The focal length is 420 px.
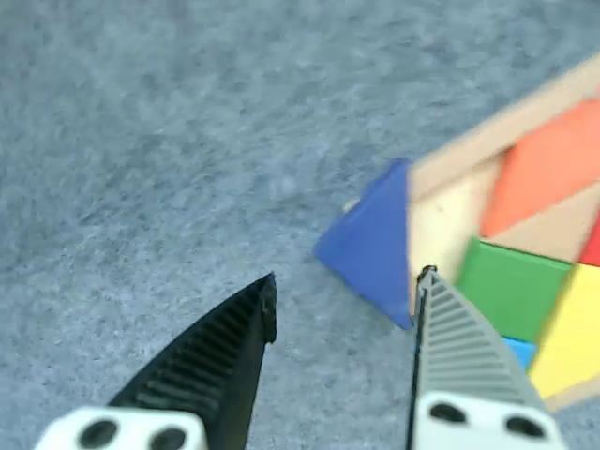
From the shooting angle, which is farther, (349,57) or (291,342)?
(291,342)

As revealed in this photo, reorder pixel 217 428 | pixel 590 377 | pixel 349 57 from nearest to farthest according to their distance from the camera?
pixel 217 428 → pixel 349 57 → pixel 590 377

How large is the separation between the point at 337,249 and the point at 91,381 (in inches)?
5.27

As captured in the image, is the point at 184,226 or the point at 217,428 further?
the point at 184,226

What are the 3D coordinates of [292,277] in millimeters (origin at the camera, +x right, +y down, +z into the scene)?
(-3, 21, 173)

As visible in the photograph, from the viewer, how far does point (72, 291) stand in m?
0.183

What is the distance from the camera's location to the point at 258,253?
0.560ft

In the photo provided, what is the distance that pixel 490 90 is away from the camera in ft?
0.474

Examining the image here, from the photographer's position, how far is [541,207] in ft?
0.480

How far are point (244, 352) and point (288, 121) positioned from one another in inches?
3.39

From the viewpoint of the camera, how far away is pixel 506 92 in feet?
0.473

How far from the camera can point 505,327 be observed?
0.163m

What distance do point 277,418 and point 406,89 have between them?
6.04 inches

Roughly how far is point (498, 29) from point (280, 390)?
166 mm

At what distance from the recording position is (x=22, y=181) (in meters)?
0.167

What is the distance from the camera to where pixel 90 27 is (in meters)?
0.146

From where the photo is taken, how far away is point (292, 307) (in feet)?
0.584

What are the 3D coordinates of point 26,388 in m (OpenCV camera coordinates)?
(-0.131, 0.078, 0.203)

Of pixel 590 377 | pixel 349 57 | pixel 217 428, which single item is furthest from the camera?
pixel 590 377

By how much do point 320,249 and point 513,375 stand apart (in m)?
0.092

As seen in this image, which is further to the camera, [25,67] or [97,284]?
[97,284]

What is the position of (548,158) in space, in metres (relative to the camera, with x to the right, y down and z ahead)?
(0.082, -0.022, 0.141)
